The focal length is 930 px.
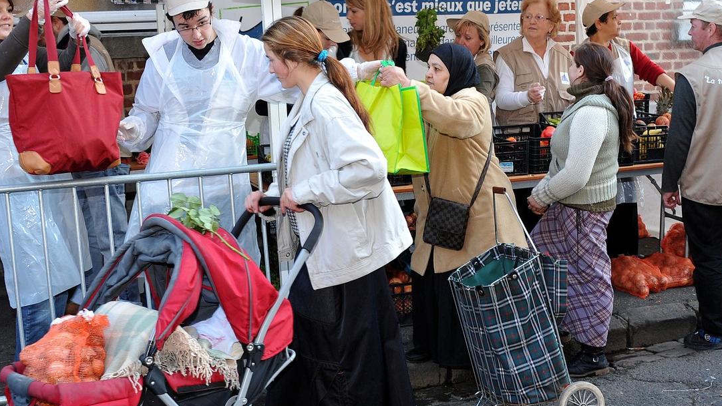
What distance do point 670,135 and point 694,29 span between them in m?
0.65

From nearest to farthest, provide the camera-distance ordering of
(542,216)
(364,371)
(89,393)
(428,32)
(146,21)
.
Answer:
1. (89,393)
2. (364,371)
3. (542,216)
4. (428,32)
5. (146,21)

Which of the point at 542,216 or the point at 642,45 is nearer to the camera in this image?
the point at 542,216

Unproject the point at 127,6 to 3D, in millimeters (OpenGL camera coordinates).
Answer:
(-1867, 1571, -7379)

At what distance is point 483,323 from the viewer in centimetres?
421

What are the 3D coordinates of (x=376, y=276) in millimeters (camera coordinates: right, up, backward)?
(67, -319, -4024)

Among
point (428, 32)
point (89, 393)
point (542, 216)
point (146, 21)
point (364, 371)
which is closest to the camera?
point (89, 393)

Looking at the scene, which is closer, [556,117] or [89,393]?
[89,393]

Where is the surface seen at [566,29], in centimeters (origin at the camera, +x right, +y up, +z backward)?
(194, 164, -871)

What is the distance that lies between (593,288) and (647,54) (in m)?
4.16

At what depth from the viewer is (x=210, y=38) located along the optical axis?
4.48 metres

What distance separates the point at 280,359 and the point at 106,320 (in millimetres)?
728

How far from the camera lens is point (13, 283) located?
4.47 meters

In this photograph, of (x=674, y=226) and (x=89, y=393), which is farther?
(x=674, y=226)

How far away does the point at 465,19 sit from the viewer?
6.24m

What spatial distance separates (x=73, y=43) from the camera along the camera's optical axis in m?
4.81

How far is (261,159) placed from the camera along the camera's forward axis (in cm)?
590

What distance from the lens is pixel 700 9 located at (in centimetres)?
534

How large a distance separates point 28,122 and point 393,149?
1.59 meters

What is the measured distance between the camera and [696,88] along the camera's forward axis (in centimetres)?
529

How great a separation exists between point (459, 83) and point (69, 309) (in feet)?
6.94

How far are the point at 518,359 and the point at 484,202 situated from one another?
83cm

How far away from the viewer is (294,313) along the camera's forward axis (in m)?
4.12
